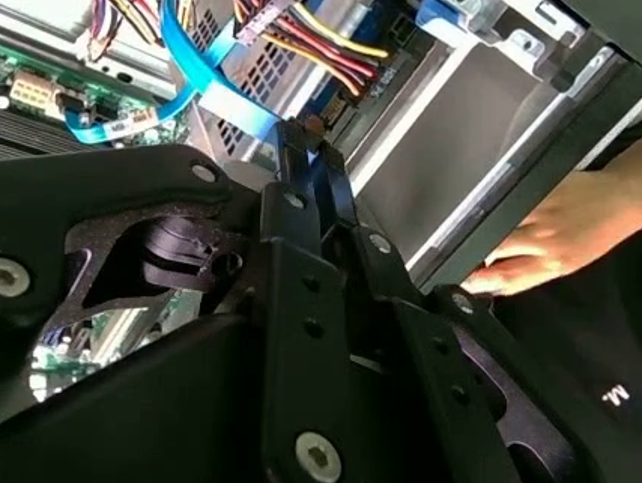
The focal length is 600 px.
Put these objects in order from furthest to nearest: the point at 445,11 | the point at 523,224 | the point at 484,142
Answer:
1. the point at 523,224
2. the point at 484,142
3. the point at 445,11

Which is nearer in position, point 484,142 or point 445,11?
point 445,11

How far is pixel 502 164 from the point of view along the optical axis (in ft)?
0.76

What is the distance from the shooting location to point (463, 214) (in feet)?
0.80

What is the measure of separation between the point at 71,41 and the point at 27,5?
2.7 cm

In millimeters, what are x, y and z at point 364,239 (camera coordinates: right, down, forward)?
(9, 0, 130)

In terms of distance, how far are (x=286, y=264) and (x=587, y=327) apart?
2.182 feet

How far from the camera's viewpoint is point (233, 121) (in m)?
0.16

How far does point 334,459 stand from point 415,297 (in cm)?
5.8

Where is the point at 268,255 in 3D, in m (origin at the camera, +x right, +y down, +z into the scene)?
(-0.009, 0.002, 0.097)

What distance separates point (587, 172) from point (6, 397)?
1.786 ft

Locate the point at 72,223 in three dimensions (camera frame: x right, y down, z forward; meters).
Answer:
(-0.035, -0.003, 0.081)

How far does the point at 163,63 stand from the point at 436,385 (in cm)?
28.5

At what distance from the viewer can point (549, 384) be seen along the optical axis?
4.53 inches

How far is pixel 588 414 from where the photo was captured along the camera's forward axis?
0.363 feet

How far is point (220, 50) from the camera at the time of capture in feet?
0.85

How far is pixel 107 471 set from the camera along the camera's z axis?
2.36 inches

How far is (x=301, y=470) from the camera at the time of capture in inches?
2.53

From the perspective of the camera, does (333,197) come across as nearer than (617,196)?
Yes

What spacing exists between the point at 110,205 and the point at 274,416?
0.04m

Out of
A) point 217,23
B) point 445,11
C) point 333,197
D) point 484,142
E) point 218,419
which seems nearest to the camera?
point 218,419

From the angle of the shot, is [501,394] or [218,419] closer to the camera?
[218,419]

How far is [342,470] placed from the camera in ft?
0.22
